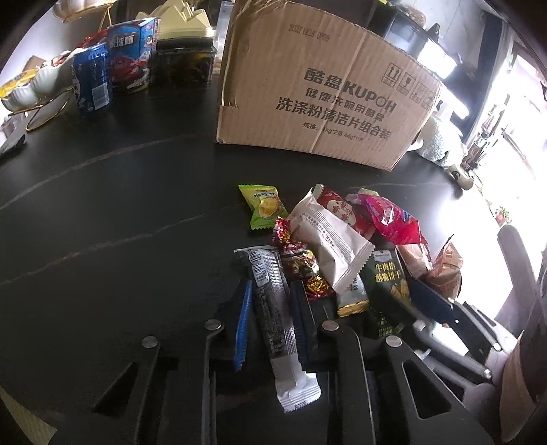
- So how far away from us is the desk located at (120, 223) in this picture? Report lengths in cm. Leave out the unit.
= 12.7
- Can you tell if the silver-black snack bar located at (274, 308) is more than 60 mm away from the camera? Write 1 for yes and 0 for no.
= 1
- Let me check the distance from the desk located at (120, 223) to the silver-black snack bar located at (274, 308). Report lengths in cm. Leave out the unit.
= 12.4
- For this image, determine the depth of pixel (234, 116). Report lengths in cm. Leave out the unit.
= 16.5
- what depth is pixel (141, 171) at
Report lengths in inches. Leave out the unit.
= 6.1
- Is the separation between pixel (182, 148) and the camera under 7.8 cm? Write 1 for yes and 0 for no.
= 0
